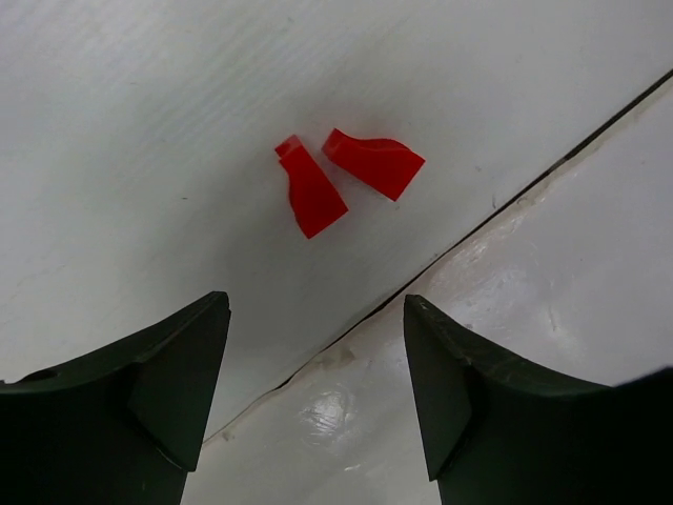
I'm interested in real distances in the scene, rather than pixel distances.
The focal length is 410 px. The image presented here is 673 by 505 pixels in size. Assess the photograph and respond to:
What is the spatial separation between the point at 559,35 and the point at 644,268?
0.144 metres

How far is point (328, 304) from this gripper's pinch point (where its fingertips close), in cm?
4.5

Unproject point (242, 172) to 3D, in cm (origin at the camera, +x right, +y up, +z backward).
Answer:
(-3.2, 3.2, -15.5)

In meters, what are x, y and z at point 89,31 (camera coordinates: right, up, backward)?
(-0.072, 0.068, -0.123)

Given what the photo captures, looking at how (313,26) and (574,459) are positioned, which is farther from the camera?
(313,26)

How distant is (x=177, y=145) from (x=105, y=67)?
0.031m

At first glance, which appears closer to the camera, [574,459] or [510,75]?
[574,459]

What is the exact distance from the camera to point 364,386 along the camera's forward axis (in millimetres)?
221

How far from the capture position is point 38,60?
0.407ft

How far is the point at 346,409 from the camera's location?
0.748 ft

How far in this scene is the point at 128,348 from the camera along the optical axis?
0.303ft

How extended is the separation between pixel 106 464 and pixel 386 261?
5.47 inches

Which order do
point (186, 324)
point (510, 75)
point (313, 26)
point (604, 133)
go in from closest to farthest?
point (186, 324)
point (313, 26)
point (510, 75)
point (604, 133)

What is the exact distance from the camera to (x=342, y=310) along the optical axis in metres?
0.198

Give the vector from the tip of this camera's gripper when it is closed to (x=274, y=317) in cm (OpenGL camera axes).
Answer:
(-1.9, -1.1, -4.1)

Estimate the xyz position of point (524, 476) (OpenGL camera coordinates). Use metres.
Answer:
(0.029, -0.033, -0.061)

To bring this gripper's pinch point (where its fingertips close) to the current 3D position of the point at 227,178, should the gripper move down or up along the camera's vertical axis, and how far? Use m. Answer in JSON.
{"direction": "up", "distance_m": 0.046}

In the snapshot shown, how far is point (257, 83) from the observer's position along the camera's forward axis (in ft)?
0.462

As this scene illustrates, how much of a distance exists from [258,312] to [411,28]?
0.425ft

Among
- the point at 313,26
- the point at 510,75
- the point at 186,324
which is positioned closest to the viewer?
the point at 186,324

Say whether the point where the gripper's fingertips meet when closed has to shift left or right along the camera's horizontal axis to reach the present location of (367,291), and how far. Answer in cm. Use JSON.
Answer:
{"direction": "right", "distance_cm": 2.4}

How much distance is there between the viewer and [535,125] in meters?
0.172

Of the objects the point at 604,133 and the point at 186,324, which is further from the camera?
the point at 604,133

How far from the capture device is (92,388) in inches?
2.63

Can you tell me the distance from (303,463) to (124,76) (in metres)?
0.219

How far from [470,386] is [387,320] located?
126 mm

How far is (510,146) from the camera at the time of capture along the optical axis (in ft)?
0.572
